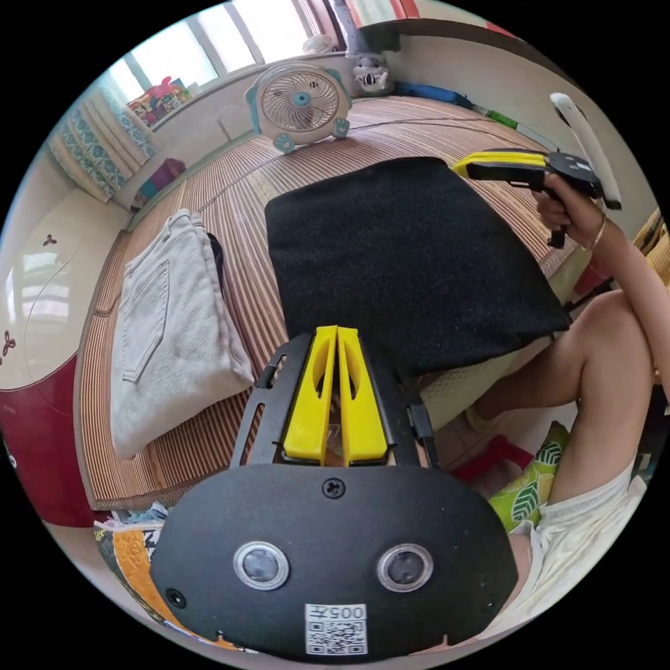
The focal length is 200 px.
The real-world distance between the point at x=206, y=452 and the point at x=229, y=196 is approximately 62.9 centimeters.
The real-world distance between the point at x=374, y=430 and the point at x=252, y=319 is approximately 25.6 centimeters.
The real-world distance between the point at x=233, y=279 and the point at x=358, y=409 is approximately 33.0 centimeters.
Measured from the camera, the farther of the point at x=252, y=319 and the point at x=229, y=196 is the point at x=229, y=196.
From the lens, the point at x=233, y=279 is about 30.9 centimeters away.
